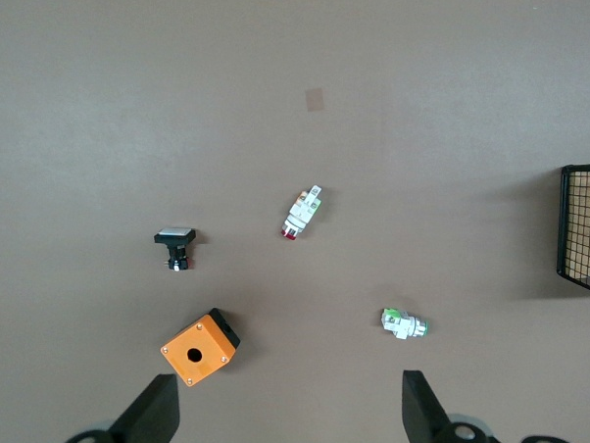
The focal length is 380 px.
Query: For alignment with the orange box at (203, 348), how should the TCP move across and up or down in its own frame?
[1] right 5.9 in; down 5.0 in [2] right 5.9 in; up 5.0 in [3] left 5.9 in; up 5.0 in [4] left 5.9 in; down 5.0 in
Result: 4
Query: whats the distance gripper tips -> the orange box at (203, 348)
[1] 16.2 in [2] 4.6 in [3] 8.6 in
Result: 1
